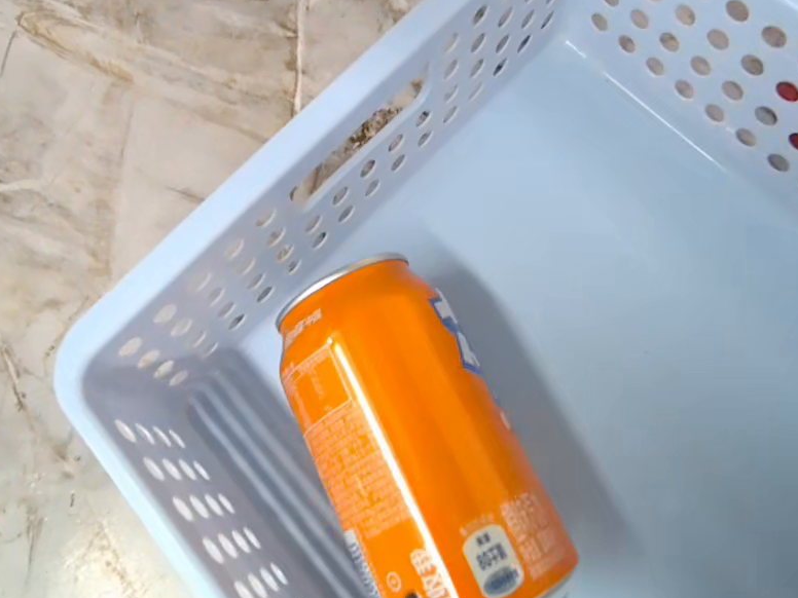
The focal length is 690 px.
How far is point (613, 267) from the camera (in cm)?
28.4
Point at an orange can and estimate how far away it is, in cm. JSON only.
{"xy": [450, 522], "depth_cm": 20.0}
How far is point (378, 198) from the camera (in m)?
0.29
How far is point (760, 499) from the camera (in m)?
0.25
